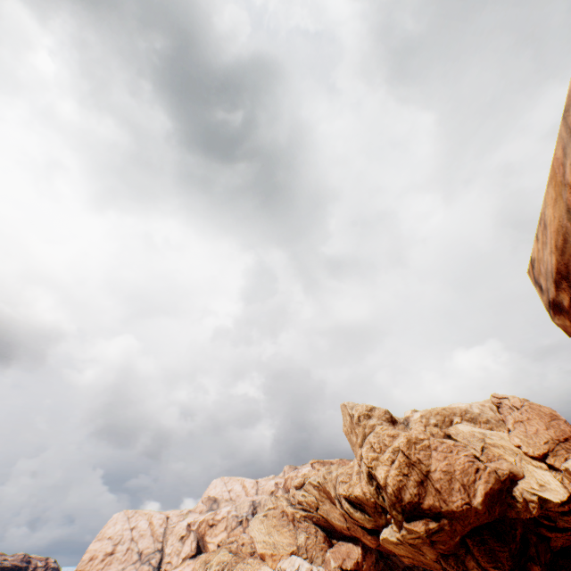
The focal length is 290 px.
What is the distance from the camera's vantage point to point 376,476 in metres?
54.2

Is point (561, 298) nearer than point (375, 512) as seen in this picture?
Yes

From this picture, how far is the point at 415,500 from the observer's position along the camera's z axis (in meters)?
49.3

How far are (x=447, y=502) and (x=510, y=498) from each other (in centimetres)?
1109

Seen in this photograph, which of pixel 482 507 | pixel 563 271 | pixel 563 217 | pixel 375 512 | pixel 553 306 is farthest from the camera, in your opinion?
pixel 375 512

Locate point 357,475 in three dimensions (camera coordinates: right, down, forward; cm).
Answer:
(1833, 4862, 7288)

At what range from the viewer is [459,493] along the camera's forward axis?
47562 millimetres

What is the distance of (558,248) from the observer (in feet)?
11.5

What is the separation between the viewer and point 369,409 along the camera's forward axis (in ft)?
225

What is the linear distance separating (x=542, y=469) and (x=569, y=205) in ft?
237

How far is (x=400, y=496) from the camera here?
5019cm

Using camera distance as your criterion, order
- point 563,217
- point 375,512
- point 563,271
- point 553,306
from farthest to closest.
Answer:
point 375,512 > point 553,306 > point 563,271 > point 563,217

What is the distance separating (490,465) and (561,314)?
214ft

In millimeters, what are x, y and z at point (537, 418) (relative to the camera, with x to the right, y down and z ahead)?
(50486, 26717, 57188)

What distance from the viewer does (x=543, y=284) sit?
4.20 meters

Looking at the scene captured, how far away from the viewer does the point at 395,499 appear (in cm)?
5041

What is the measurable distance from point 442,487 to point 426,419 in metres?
18.1

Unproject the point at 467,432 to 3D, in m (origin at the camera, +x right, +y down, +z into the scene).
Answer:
(37.88, 30.47, 59.28)

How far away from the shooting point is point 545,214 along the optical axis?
3824 millimetres

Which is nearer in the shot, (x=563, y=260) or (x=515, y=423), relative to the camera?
(x=563, y=260)

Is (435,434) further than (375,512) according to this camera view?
No

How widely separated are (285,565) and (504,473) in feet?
209

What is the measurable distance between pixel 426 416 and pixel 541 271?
74554 millimetres
